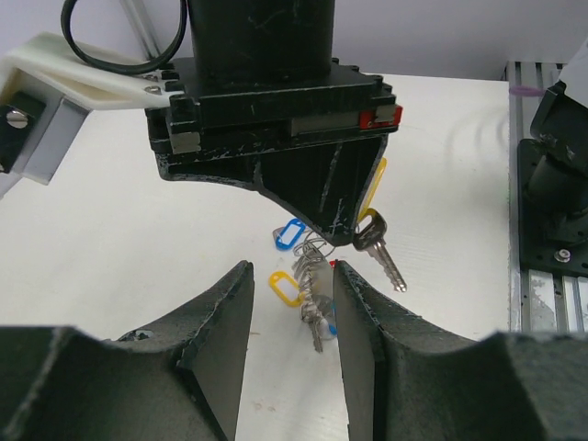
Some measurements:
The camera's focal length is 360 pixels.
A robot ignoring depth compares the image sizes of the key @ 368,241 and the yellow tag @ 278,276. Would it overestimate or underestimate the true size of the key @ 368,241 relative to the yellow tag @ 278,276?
Overestimate.

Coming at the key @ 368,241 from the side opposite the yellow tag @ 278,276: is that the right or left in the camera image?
Right.

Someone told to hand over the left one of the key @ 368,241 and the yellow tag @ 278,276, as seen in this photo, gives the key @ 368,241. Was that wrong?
Yes.

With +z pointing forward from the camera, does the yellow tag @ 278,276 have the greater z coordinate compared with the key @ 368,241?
Yes.

